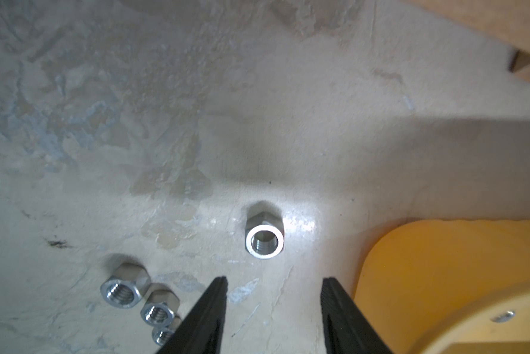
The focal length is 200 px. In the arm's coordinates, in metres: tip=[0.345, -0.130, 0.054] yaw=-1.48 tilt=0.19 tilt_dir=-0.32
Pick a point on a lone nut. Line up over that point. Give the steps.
Lone nut: pixel (265, 241)
Going straight down, the gripper lands at: (273, 246)
Offset right in the picture ~ -0.005 m
Offset up in the picture ~ -0.001 m
Picture right, in the arm's axes = (cos(yaw), sin(yaw)) = (cos(-1.48), sin(-1.48)) = (0.091, -0.996)
Picture up, in the arm's axes = (-sin(yaw), cos(yaw)) = (0.996, 0.091)
Move = offset right * picture right + offset up * picture up = -0.005 * (0.091, -0.996) + (-0.001) * (0.996, 0.091) = (-0.001, 0.005) m
Goal = tip + move = (0.345, -0.130) + (-0.001, 0.005) = (0.344, -0.125) m
Distance to move = sqrt((-0.001)**2 + 0.005**2) = 0.005 m
Lined up to begin with (within 0.02 m)? 0.005 < 0.02, so yes
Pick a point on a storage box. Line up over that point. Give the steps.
Storage box: pixel (433, 263)
Going straight down, the gripper lands at: (273, 246)
Offset right in the picture ~ 0.076 m
Offset up in the picture ~ 0.009 m (measured parallel to the ground, though from here the point appears below the landing spot)
Picture right, in the arm's axes = (cos(yaw), sin(yaw)) = (cos(-1.48), sin(-1.48)) = (0.091, -0.996)
Picture up, in the arm's axes = (-sin(yaw), cos(yaw)) = (0.996, 0.091)
Move = offset right * picture right + offset up * picture up = 0.076 * (0.091, -0.996) + 0.009 * (0.996, 0.091) = (0.016, -0.075) m
Goal = tip + move = (0.345, -0.130) + (0.016, -0.075) = (0.361, -0.205) m
Distance to move = sqrt(0.016**2 + (-0.075)**2) = 0.077 m
Lined up to begin with (within 0.02 m)? 0.077 >= 0.02, so no
